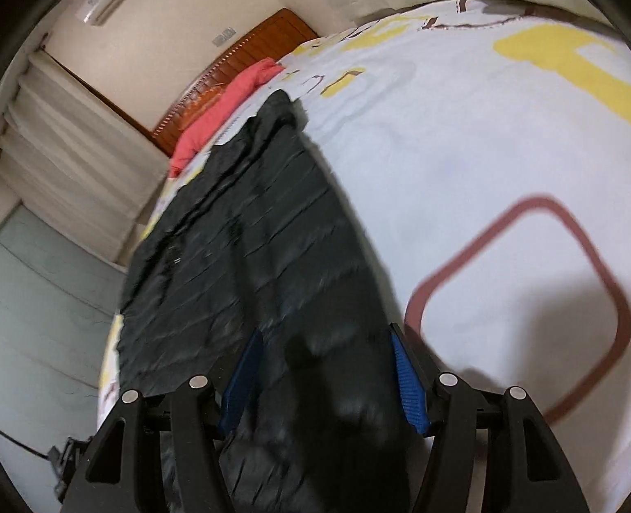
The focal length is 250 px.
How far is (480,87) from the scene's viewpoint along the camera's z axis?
0.562ft

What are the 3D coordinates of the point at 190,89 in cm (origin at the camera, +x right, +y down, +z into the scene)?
(-88.8, -118.9, 133.4)

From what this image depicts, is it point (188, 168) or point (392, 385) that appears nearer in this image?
point (392, 385)

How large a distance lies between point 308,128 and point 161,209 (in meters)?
1.029

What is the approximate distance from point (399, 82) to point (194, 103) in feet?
4.620

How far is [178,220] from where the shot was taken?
36.7 cm

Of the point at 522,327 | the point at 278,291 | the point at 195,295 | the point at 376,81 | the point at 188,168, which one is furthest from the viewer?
the point at 188,168

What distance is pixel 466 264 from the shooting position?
0.392 ft

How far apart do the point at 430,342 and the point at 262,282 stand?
119 millimetres

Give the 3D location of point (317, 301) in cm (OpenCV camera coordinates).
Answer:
(0.1, 2.5, 14.0)

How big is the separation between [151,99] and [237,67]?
26.88 inches

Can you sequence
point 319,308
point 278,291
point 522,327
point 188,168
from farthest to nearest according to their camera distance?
point 188,168 > point 278,291 > point 319,308 > point 522,327

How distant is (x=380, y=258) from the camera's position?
0.519ft

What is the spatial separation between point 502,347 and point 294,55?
65.59 inches

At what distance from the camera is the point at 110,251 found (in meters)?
1.871

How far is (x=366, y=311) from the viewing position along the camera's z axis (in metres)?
0.120

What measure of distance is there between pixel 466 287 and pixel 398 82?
0.954 ft

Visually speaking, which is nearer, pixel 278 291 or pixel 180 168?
pixel 278 291

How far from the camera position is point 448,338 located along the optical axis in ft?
0.350

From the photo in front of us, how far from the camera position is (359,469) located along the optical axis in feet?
0.245

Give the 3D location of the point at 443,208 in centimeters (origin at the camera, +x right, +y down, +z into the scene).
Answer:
(8.1, -3.2, 14.5)

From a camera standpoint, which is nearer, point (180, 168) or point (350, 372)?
point (350, 372)

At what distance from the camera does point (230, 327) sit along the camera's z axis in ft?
0.576
